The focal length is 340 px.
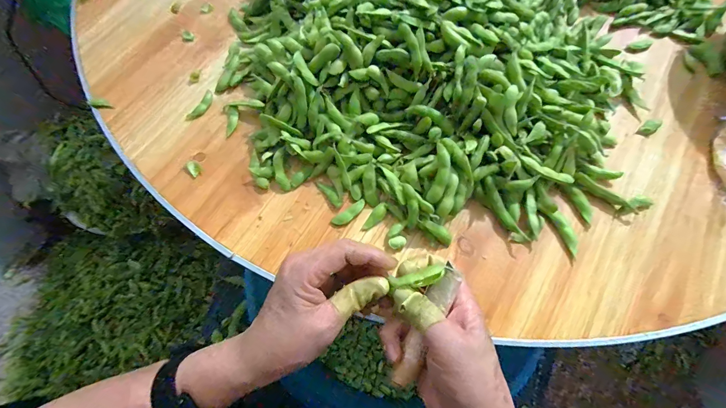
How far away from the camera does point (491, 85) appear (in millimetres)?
342

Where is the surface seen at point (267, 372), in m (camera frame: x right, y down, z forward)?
(-0.067, 0.118, 0.238)

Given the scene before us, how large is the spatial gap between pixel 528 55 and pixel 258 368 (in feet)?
1.277

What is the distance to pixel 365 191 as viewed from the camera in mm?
352

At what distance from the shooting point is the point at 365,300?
0.259m

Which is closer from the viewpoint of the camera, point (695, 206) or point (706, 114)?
point (695, 206)

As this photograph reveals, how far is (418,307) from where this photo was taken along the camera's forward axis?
24.4cm

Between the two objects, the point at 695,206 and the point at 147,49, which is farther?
the point at 147,49

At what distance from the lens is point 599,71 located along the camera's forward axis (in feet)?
1.285

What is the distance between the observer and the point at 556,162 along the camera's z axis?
345 millimetres

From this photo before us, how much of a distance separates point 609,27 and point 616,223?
0.283m

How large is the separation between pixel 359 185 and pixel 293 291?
14.4 centimetres

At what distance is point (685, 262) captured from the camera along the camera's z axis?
1.091ft

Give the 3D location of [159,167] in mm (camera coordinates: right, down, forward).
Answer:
(-224, -40, 374)

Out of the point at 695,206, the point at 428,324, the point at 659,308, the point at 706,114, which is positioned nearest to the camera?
the point at 428,324

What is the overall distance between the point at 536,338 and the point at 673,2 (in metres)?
0.479

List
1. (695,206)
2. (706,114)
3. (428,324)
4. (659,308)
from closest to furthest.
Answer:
(428,324)
(659,308)
(695,206)
(706,114)

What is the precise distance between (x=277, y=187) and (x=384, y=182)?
114 millimetres

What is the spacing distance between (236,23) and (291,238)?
0.315m

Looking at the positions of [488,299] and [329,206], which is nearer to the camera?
[488,299]

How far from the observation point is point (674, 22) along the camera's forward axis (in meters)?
0.441

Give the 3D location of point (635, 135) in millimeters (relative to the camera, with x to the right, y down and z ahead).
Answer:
(309, -78, 386)

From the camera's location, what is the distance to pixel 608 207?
1.150ft
